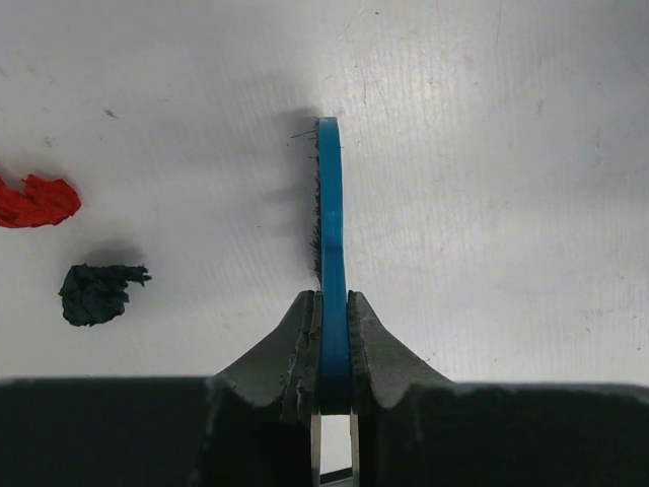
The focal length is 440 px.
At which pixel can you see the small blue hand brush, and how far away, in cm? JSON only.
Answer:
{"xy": [330, 218], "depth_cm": 14.4}

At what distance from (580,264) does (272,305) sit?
0.198 m

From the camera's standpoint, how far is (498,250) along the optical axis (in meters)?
0.267

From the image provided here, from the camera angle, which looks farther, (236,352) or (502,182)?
(236,352)

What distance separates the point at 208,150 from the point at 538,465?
8.77 inches

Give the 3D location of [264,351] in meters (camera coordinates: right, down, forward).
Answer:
(-0.012, 0.023, 0.095)

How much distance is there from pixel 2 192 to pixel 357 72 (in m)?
0.180

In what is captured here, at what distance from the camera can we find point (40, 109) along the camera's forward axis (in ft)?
0.712

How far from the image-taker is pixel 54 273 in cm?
24.7

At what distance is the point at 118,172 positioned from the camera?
0.231 meters

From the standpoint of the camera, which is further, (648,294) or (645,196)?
(648,294)

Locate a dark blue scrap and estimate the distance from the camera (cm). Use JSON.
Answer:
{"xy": [94, 292], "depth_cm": 23.1}

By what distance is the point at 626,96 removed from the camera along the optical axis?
239 mm

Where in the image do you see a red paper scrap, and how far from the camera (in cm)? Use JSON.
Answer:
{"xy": [9, 200], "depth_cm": 21.5}

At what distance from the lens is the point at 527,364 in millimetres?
302

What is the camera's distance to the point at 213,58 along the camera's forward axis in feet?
0.706

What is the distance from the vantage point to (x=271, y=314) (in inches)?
10.57

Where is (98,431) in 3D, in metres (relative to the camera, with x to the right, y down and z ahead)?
(-0.017, 0.014, 0.033)

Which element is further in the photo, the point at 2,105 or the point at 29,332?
the point at 29,332

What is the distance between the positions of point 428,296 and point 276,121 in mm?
139
